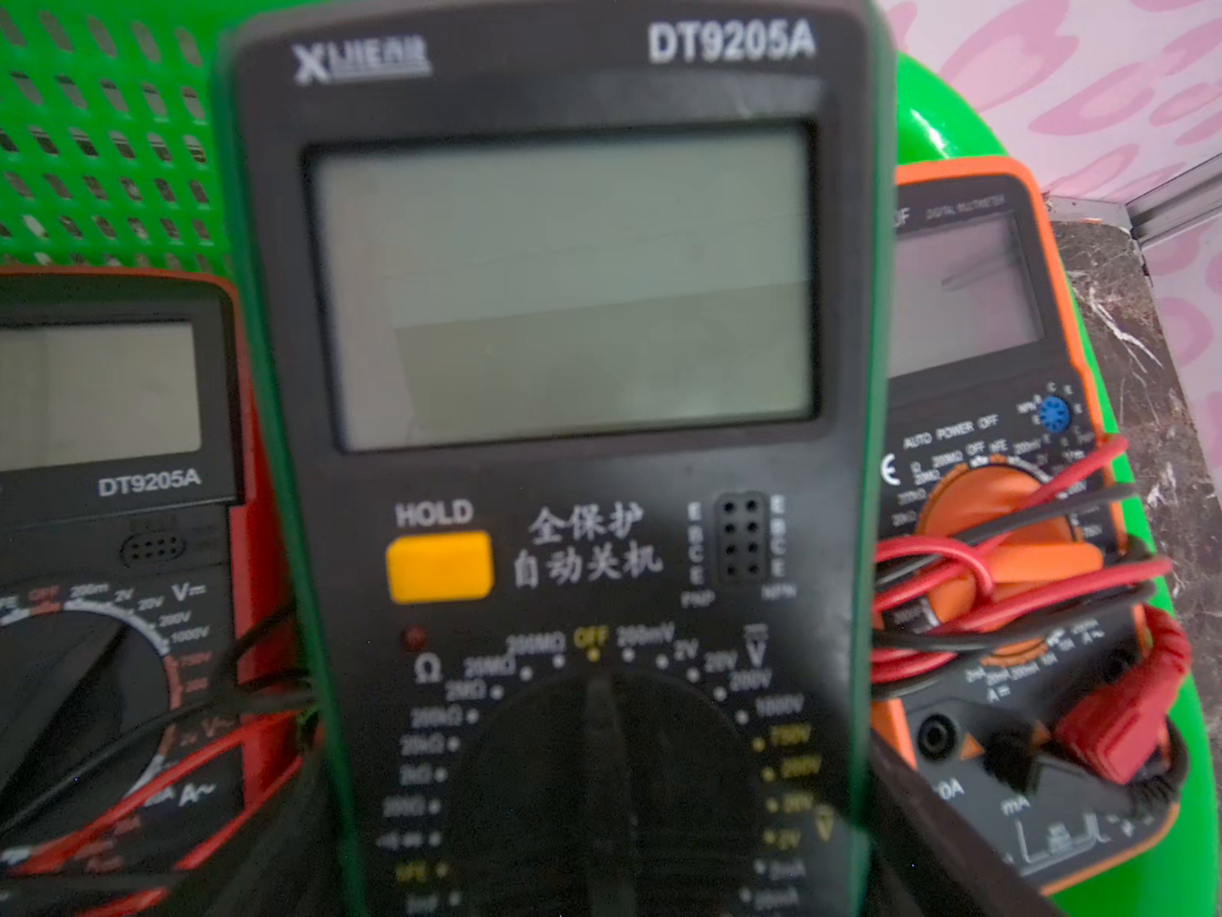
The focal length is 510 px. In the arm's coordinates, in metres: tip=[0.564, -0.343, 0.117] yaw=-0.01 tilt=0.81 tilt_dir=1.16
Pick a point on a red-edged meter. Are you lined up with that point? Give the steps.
Red-edged meter: pixel (50, 477)
Where the gripper would land if lowered straight down: (532, 698)
Offset right in the image ≈ -0.117 m
Offset up in the image ≈ 0.051 m
Image right, in the arm's axes = (cos(yaw), sin(yaw)) = (cos(-0.01), sin(-0.01)) = (1.000, -0.010)
Image up, in the arm's axes = (-sin(yaw), cos(yaw)) = (0.010, 1.000)
Move = offset right × image right + offset up × image up = -0.117 × (1.000, -0.010) + 0.051 × (0.010, 1.000) = (-0.116, 0.052) m
Goal = tip + move = (0.564, -0.343) + (-0.116, 0.052) = (0.448, -0.291) m
Distance to move = √((-0.116)² + 0.052²) = 0.127 m
Lined up (within 0.02 m)? 0.127 ≥ 0.02, so no
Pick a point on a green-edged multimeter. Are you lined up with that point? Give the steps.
Green-edged multimeter: pixel (565, 358)
Where the gripper would land if lowered straight down: (532, 698)
Offset right in the image ≈ -0.024 m, after correcting for the viewing angle (in raw pixels, the point is right of the landing spot)
Offset up in the image ≈ 0.051 m
Image right, in the arm's axes = (cos(yaw), sin(yaw)) = (cos(-0.01), sin(-0.01)) = (1.000, -0.010)
Image up, in the arm's axes = (-sin(yaw), cos(yaw)) = (0.010, 1.000)
Move = offset right × image right + offset up × image up = -0.024 × (1.000, -0.010) + 0.051 × (0.010, 1.000) = (-0.023, 0.051) m
Goal = tip + move = (0.564, -0.343) + (-0.023, 0.051) = (0.541, -0.292) m
Distance to move = √((-0.023)² + 0.051²) = 0.056 m
Lined up (within 0.02 m)? 0.056 ≥ 0.02, so no
